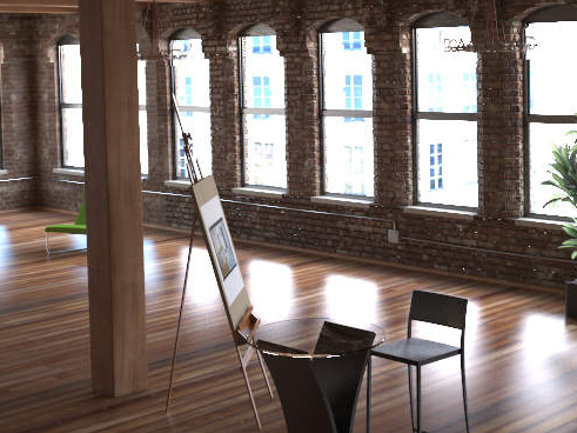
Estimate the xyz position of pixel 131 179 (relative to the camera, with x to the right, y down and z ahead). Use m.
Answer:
(-1.11, -0.27, 7.40)

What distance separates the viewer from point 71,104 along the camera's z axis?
16.6 metres

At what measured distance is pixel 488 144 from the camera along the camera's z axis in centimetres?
1067

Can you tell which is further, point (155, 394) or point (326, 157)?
point (326, 157)

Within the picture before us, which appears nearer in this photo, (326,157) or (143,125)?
(326,157)

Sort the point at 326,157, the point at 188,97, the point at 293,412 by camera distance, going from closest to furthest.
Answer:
the point at 293,412, the point at 326,157, the point at 188,97

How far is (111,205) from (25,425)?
60.8 inches

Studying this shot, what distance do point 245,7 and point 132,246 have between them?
6317mm

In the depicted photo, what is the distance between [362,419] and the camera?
22.7 ft

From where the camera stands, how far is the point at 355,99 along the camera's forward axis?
40.1 feet

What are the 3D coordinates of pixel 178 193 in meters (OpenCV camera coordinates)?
(-1.54, -0.33, 14.58)

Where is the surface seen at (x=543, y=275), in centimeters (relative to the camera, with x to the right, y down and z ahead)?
(254, 59, 1040)

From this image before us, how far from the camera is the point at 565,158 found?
9425 millimetres

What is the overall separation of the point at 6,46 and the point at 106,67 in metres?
10.2

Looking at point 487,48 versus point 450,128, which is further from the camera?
point 450,128

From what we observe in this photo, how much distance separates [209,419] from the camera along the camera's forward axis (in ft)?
23.0

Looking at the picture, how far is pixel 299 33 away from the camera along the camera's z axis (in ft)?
40.8

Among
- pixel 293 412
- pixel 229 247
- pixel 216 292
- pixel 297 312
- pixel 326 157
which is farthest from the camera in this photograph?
pixel 326 157

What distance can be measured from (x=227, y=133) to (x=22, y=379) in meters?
6.25

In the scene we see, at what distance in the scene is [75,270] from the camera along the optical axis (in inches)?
477

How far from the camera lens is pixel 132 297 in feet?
24.6

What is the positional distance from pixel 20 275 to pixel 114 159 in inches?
198

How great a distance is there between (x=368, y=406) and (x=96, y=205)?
8.44 feet
